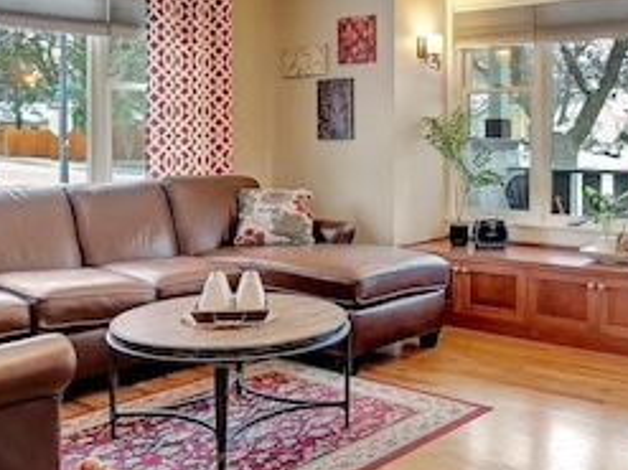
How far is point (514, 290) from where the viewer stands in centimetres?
483

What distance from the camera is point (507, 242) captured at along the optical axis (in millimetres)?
5363

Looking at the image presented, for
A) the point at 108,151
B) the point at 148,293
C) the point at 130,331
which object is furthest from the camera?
the point at 108,151

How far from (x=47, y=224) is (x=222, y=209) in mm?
1100

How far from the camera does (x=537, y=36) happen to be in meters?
5.12

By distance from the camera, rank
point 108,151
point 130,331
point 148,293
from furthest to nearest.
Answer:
point 108,151
point 148,293
point 130,331

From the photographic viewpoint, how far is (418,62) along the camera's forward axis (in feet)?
17.6

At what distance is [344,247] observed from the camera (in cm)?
485

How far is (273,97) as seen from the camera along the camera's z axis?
5.99 meters

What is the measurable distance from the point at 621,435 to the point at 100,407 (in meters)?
2.33

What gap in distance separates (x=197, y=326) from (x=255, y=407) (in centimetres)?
75

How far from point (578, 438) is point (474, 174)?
246cm

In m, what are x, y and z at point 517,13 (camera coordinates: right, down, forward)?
(1.39, -1.50, 5.21)

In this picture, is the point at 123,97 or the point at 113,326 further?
the point at 123,97

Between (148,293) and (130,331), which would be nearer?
(130,331)

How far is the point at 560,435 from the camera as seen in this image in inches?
132

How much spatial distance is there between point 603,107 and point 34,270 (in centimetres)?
354

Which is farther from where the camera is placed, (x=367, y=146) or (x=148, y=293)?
(x=367, y=146)

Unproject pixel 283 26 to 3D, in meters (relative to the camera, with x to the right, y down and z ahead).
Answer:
(-0.21, -1.54, 5.83)

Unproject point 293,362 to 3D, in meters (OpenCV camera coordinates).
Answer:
(-0.09, 0.67, 4.56)

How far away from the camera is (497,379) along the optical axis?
13.5ft

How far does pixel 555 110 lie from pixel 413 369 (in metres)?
2.13

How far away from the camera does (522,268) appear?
15.6ft
